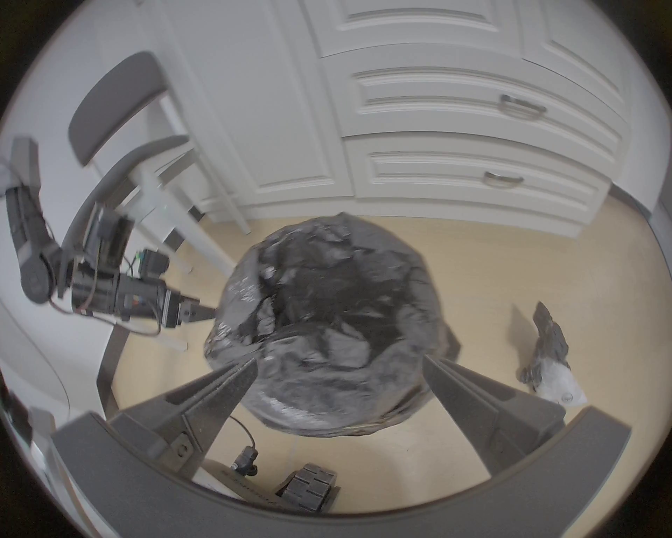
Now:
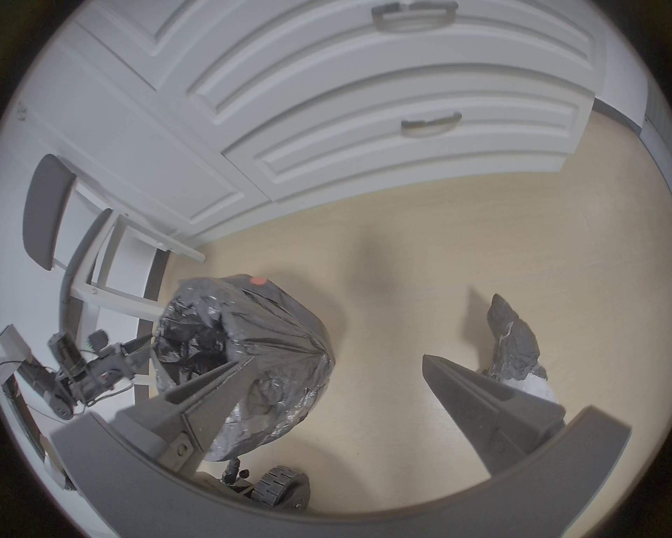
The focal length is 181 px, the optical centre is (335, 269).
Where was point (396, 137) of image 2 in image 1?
[477, 181]
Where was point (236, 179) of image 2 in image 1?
[337, 166]
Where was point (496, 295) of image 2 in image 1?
[539, 303]
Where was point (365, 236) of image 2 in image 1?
[432, 250]
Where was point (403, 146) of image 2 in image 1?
[478, 189]
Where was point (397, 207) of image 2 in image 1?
[459, 235]
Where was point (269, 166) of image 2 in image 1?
[374, 167]
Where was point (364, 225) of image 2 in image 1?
[431, 241]
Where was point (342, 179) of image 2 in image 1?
[423, 200]
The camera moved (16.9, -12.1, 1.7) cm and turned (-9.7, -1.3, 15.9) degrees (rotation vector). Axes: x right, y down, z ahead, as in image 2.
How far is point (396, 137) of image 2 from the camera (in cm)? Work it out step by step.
Same point in image 1: (477, 181)
Lens distortion: too large to triangulate
Depth by eye ≈ 28.1 cm
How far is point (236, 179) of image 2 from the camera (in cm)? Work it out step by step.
Same point in image 1: (337, 166)
Lens distortion: too large to triangulate
Depth by eye ≈ 37.9 cm
